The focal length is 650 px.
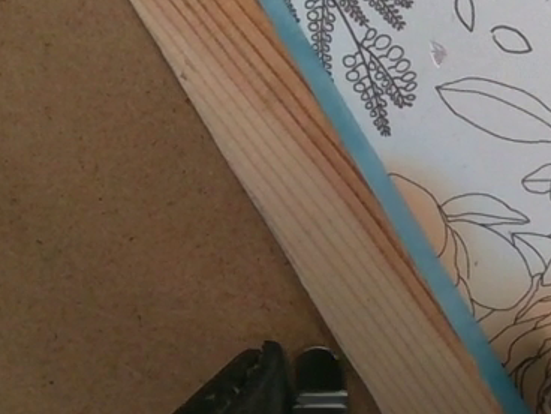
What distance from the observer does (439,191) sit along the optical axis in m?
0.102

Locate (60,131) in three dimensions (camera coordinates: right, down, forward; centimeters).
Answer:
(-3.4, -1.3, 11.5)

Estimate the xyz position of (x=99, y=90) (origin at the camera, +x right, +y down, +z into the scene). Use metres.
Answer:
(-0.028, -0.019, 0.113)

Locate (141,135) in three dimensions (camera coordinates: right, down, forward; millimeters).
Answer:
(-21, -12, 113)

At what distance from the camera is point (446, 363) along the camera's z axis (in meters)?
0.105

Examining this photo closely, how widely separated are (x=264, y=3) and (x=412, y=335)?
59mm

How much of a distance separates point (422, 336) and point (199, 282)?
0.038 m

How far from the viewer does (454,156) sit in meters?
0.100

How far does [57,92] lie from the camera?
0.115 meters

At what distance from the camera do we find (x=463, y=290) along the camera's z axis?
0.103 m

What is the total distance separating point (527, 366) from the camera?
102mm

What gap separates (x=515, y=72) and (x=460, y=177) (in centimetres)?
1.9

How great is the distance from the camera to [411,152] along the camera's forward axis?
102 mm

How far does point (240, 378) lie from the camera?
85mm

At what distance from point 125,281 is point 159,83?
3.3cm

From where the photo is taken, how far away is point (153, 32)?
0.362ft

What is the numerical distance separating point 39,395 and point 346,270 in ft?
0.183
